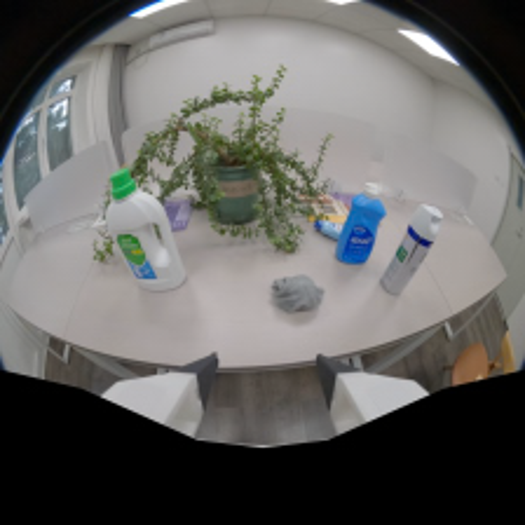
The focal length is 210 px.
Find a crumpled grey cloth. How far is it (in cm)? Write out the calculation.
Position in the image: (296, 294)
Edges: (273, 294), (322, 294)
Size in pixels = 322 - 273 = 49 px
Physical size ~ 8.7 cm
Distance from the camera = focal length * physical size / size in pixels = 210 * 8.7 / 49 = 37.3 cm
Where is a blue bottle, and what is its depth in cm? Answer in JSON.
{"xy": [362, 226], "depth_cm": 38.2}
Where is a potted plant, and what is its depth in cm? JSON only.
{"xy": [235, 176], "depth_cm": 44.3}
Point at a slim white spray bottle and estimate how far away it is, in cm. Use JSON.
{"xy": [411, 249], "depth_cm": 31.3}
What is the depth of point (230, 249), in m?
0.486
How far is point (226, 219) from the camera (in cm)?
53.5
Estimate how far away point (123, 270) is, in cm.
43.2
